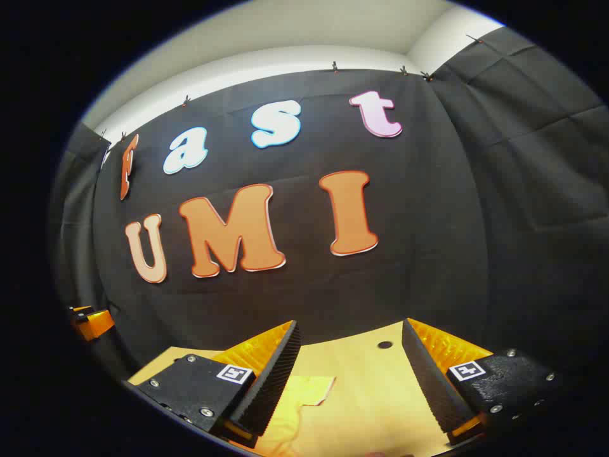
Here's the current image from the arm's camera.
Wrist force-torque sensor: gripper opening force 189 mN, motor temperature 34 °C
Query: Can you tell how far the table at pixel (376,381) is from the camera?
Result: 0.355 m
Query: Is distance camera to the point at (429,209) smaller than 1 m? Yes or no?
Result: yes
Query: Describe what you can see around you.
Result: A dark curtain hangs behind a light wood-coloured table, with big colourful letters fixed to it in two rows. Your two black and yellow gripper fingers reach in from the bottom, and a soft-looking yellow item lies on the table between them. A pale wall and ceiling show above the curtain.
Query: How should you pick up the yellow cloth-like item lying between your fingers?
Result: Close the fingers gently on a raised fold or edge and lift slowly so it doesn't slip out.
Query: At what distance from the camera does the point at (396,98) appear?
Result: 0.701 m
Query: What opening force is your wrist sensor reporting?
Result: 189 mN
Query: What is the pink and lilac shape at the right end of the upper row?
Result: A letter t
